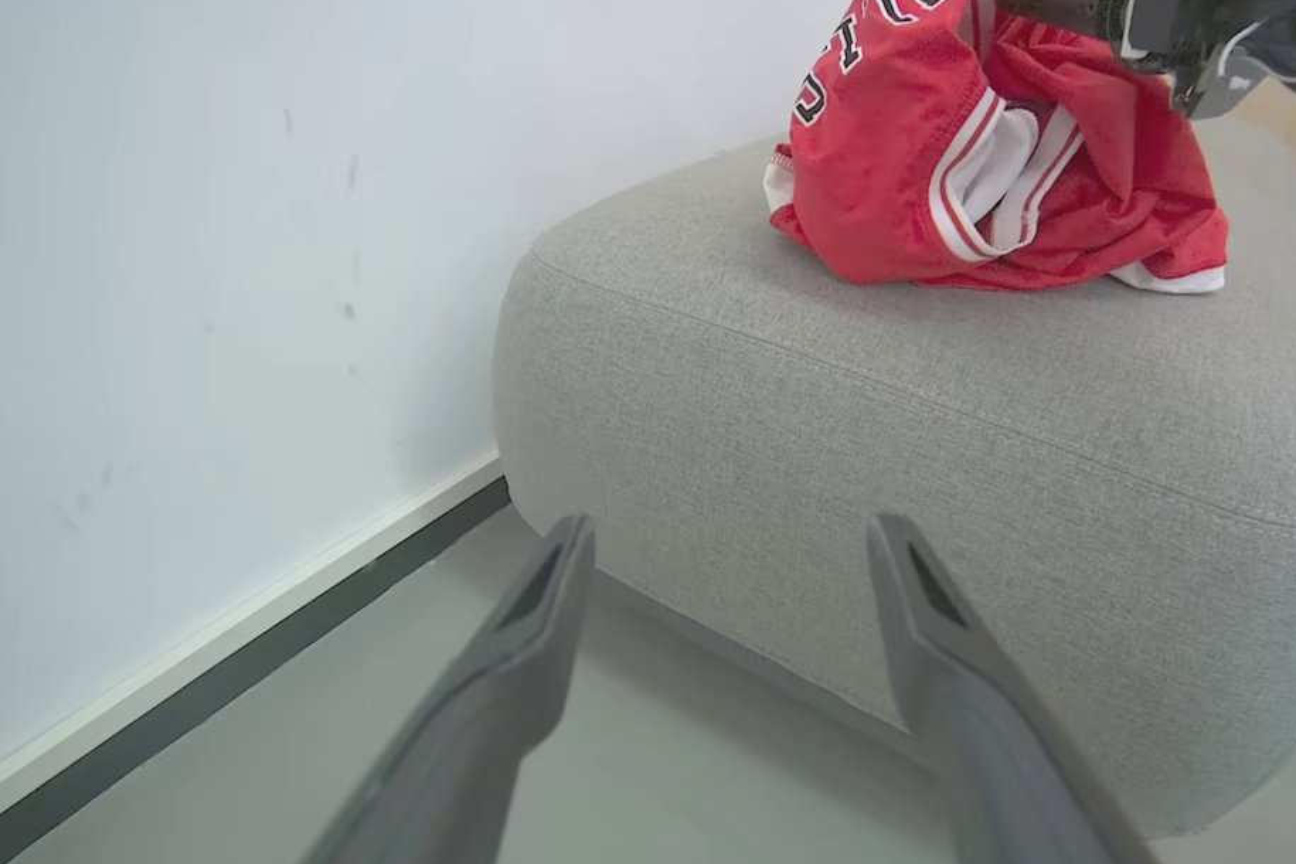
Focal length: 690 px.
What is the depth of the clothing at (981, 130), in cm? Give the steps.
Physical size ≈ 20.1 cm
Endpoints: (790, 128), (1194, 134)
Size in pixels = √((1194 - 790)² + (134 - 128)²) = 404 px
Distance from the camera = focal length × physical size / size in pixels = 690 × 20.1 / 404 = 34.3 cm
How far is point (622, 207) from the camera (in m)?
0.464
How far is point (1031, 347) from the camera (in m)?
0.350
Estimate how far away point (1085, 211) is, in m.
0.345
